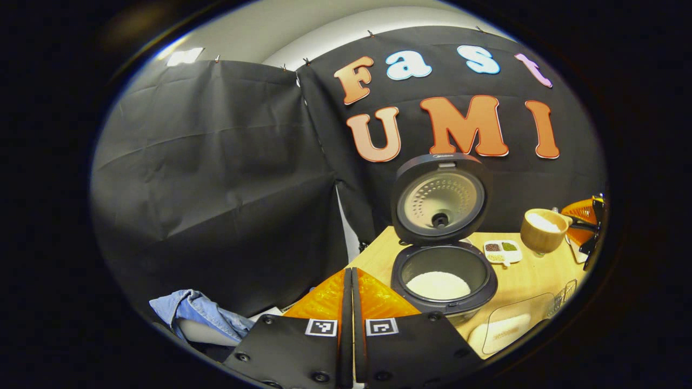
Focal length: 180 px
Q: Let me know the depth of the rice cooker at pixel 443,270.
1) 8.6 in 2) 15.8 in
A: 2) 15.8 in
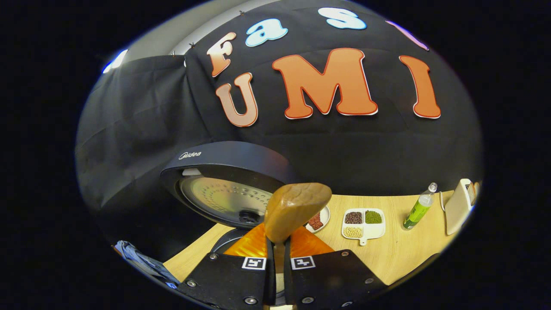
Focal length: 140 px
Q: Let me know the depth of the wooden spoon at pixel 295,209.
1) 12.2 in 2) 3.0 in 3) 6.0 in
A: 2) 3.0 in
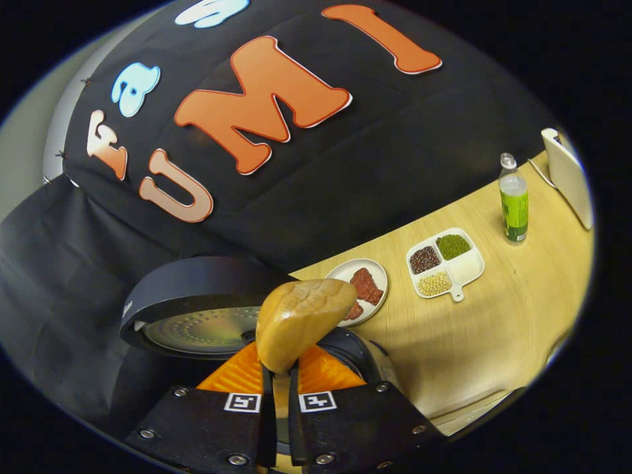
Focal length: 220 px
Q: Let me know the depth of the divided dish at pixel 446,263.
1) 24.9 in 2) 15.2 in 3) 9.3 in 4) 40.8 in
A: 2) 15.2 in
